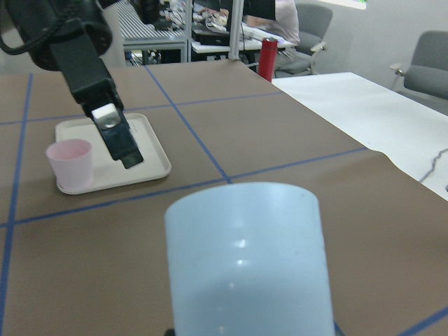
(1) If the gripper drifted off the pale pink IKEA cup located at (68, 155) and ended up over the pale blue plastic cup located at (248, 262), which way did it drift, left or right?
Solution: right
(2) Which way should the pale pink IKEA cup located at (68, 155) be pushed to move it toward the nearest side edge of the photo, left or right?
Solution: left
